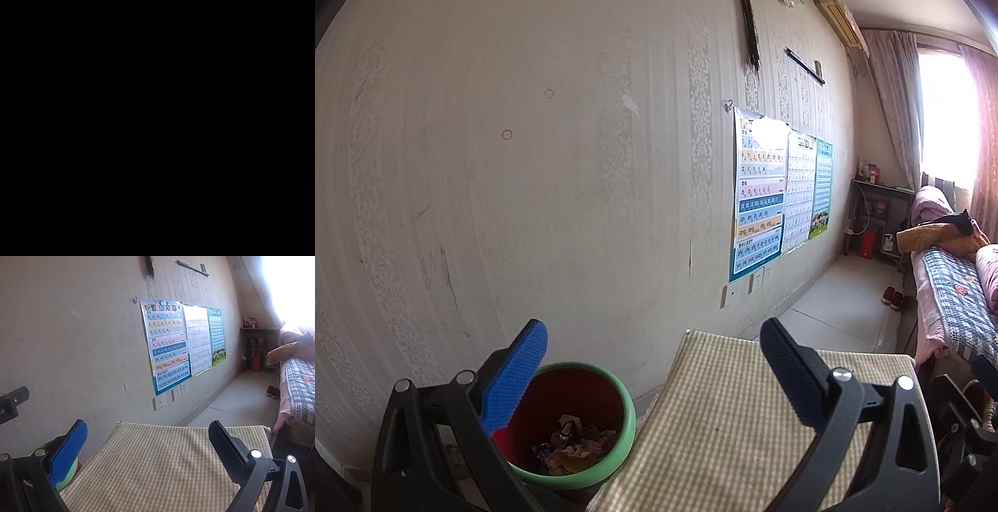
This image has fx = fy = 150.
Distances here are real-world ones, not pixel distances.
**Calculate the distance from point [255, 278] to point [98, 317]. No need to be exact.**
Approximately 109 inches.

**Please estimate how far point [196, 480] lies from point [147, 354]. No need to be exact.**
Approximately 28 inches.

**How far back from the lens is point [57, 381]? No need to be exact.**
Approximately 21 inches.

**What's the distance from my viewpoint to point [60, 353]? No need to be exact.**
Approximately 21 inches.

**Of point [147, 354] and point [98, 317], which one is farther from the camera?**
Point [147, 354].

**the depth at point [255, 278]? No need to be exact.**
Approximately 68 inches.

